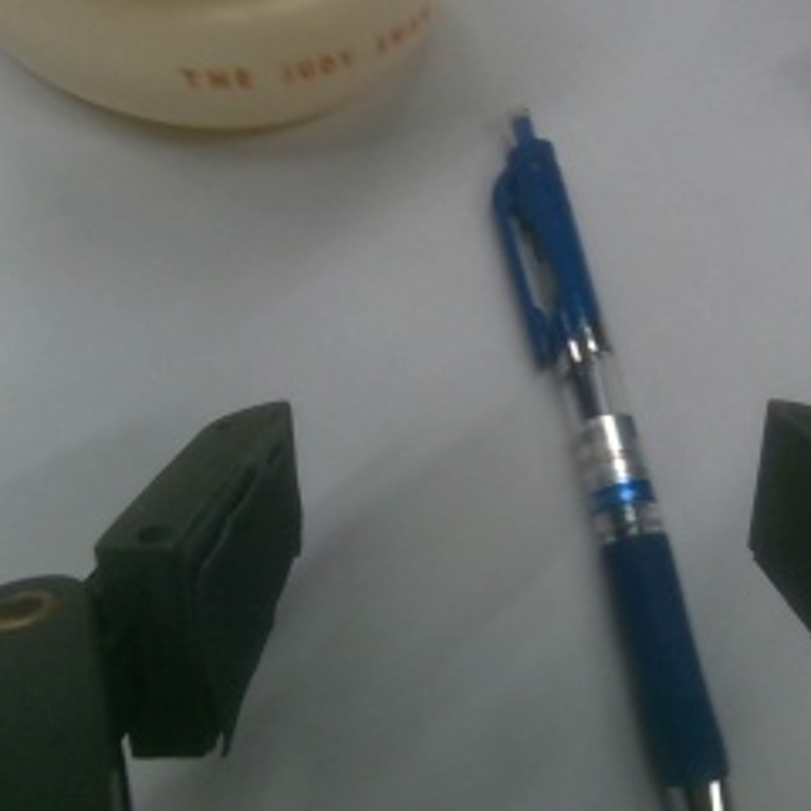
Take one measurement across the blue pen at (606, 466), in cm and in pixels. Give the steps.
Physical span ≈ 1.1 cm
Opposite edges: (583, 473), (641, 456)
Apparent span = √((641 - 583)² + (473 - 456)²) = 60 px
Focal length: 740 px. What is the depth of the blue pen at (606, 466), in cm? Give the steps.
Distance from the camera = focal length · physical span / apparent span = 740 · 1.1 / 60 = 13.6 cm
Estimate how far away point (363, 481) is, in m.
0.129
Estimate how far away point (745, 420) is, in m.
0.151
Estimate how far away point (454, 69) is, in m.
0.172
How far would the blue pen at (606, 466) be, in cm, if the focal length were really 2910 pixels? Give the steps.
Distance from the camera = focal length · physical span / apparent span = 2910 · 1.1 / 60 = 53.4 cm
